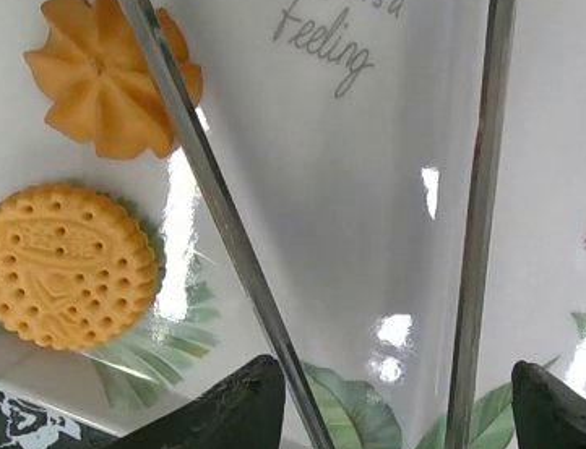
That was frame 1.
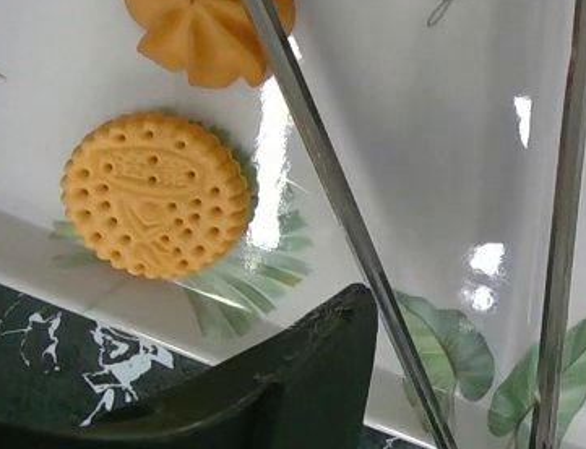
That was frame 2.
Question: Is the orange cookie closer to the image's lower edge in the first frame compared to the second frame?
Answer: Yes

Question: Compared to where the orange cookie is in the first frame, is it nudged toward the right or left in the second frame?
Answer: Right

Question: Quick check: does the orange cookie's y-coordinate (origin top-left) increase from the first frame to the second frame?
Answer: No

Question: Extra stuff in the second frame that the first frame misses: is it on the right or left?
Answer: Left

